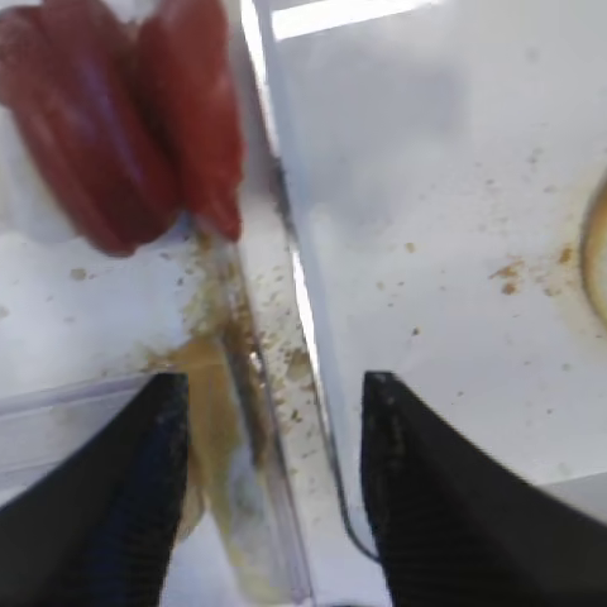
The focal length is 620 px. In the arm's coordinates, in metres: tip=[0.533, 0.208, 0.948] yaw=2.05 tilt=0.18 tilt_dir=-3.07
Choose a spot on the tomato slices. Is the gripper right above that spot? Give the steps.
Tomato slices: at (119, 120)
Going straight down, the gripper lands at: (248, 281)
Gap right in the image ~ -0.037 m
Gap up in the image ~ 0.059 m
Image right, in the arm's axes = (cos(yaw), sin(yaw)) = (cos(2.05), sin(2.05)) = (-0.461, 0.887)
Image up, in the arm's axes = (-sin(yaw), cos(yaw)) = (-0.887, -0.461)
Move = gap right * image right + gap up * image up = -0.037 * (-0.461, 0.887) + 0.059 * (-0.887, -0.461) = (-0.035, -0.060) m
Target = tip + move = (0.533, 0.208) + (-0.035, -0.060) = (0.498, 0.148) m
Distance to move = sqrt((-0.035)**2 + (-0.060)**2) = 0.069 m
Lined up (within 0.02 m)? 0.069 >= 0.02, so no
